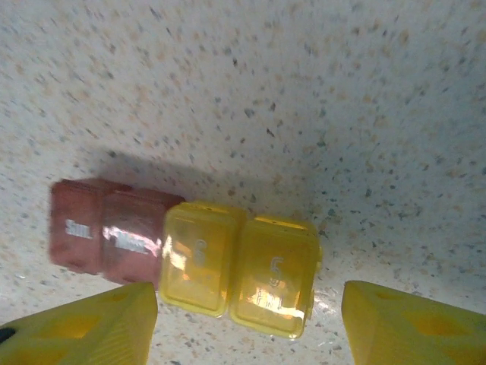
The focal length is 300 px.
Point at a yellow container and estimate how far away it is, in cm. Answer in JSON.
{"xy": [239, 268], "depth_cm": 10.9}
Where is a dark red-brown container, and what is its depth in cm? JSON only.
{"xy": [105, 227], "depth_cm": 12.4}
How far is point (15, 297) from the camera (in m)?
0.176
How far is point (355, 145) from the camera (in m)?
0.114
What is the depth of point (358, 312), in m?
0.081
